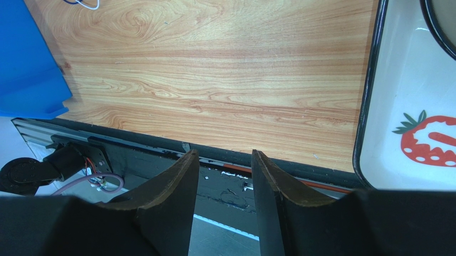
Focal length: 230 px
Would pulling the white strawberry-print tray near 404,156 to the left bring it closer to the centre of the photo? Return JSON. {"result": "yes"}
To spot the blue bin near 35,91 near the end of an edge-to-edge sweep of the photo, should the sweep begin at the left or right edge? Return JSON. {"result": "right"}
